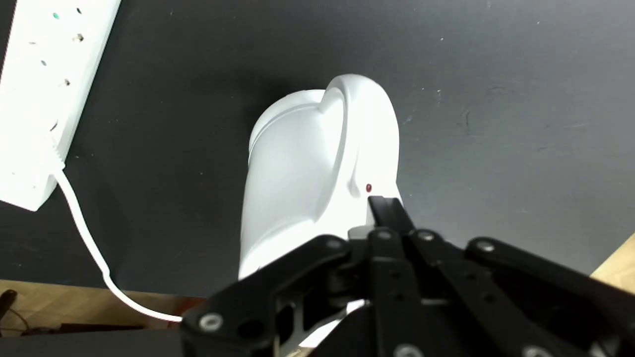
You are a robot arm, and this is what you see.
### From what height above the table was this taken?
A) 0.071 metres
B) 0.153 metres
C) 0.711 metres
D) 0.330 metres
D

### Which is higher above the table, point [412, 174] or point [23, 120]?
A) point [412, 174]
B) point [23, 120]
B

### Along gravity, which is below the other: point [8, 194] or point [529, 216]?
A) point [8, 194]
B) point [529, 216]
B

